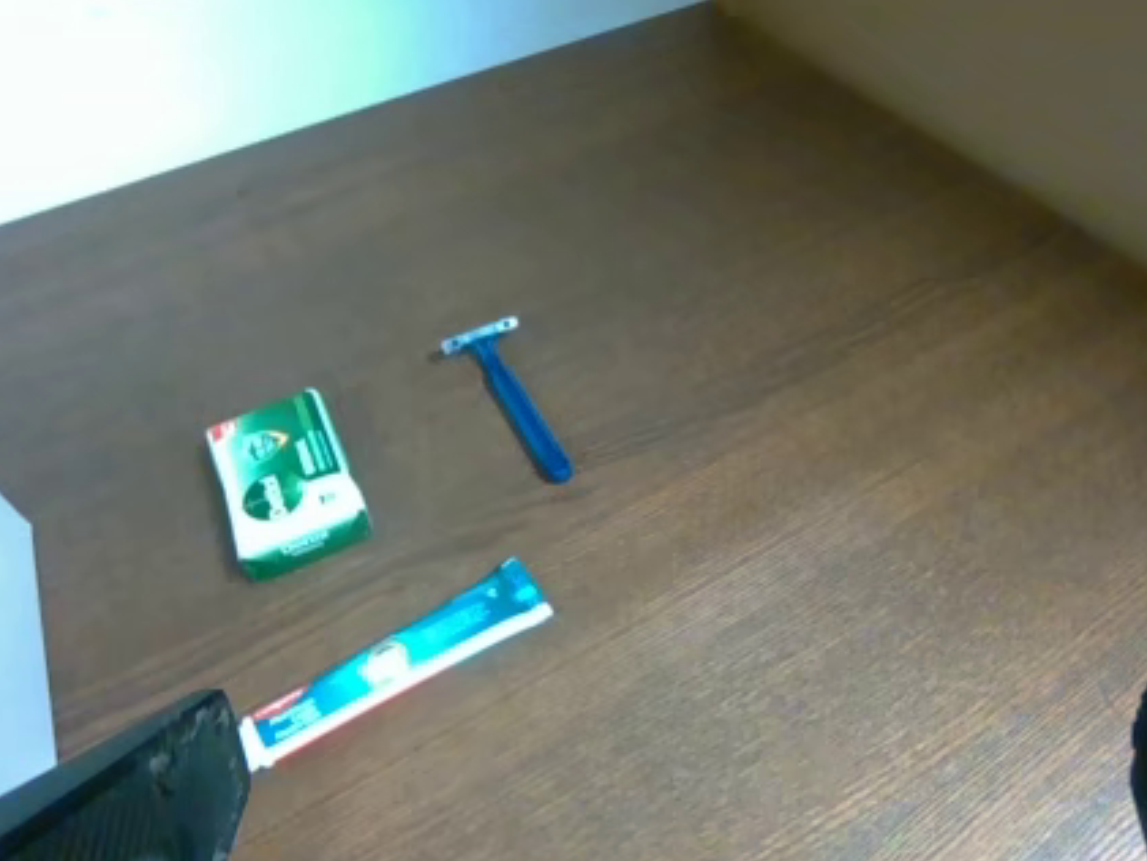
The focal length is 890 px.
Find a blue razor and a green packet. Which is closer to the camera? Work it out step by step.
Blue razor: at (475, 339), depth ≈ 49.9 cm
Green packet: at (295, 502), depth ≈ 40.2 cm
Compare the depths: 40.2 < 49.9
Closer: green packet
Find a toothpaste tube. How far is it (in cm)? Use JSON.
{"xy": [499, 608], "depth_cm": 38.4}
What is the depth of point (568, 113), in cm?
68.0
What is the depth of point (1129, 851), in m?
0.323
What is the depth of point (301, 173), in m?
0.631
